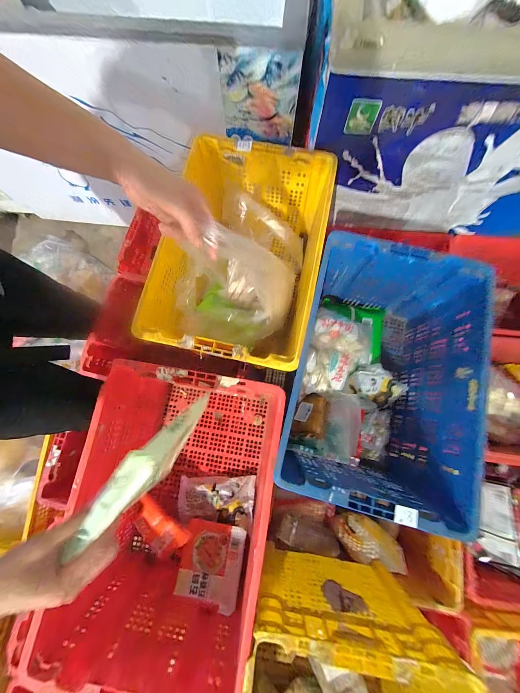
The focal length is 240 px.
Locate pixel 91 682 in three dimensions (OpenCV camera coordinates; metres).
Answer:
(-0.297, 0.591, 0.418)

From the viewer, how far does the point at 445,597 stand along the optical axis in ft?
2.196

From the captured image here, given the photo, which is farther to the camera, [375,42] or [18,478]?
[18,478]

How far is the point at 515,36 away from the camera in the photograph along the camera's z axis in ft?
1.479

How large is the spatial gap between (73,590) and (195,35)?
99.7 cm

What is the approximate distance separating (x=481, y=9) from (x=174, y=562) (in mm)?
1471

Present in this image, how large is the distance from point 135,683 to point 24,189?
5.448 ft

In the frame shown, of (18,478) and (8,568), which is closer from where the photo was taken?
(8,568)

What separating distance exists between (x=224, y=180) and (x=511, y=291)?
138.1 centimetres

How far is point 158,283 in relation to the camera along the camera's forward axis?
0.597 metres

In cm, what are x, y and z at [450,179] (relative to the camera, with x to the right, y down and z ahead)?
(57.0, -50.0, 71.5)

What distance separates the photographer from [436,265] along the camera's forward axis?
0.574m

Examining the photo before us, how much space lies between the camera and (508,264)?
107.5cm

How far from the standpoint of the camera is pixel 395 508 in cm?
45.2

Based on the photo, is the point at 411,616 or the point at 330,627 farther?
the point at 411,616

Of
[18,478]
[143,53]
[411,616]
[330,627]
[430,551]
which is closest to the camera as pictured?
[330,627]

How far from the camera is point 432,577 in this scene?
2.324 feet

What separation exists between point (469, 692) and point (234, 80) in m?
1.316

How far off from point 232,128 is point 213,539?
117.9cm

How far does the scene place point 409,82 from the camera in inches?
20.09

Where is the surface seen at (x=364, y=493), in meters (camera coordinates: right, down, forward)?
(0.199, 0.281, 0.458)

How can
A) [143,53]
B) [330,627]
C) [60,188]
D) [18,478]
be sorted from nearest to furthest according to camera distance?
[330,627] → [143,53] → [18,478] → [60,188]

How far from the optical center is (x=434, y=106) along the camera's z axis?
0.546m
